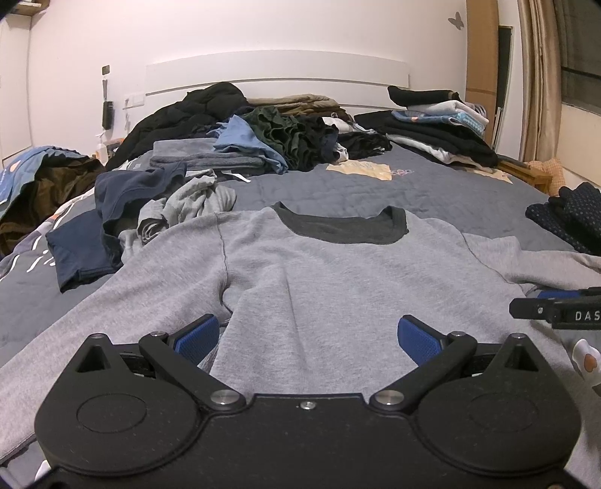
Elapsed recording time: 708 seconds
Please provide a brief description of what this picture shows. A grey long-sleeved top with a dark collar is spread out on a bed covered with piles of clothing, with a black and blue gripper visible in the foreground.
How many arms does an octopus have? An octopus has eight arms.
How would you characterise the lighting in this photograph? Indoor and fairly soft.
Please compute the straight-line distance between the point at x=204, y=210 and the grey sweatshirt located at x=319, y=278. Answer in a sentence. The grey sweatshirt located at x=319, y=278 lies at a distance from the point at x=204, y=210 of about 223 mm.
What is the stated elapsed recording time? The stated elapsed recording time is 708 seconds.
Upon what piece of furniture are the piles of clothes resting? On a bed.
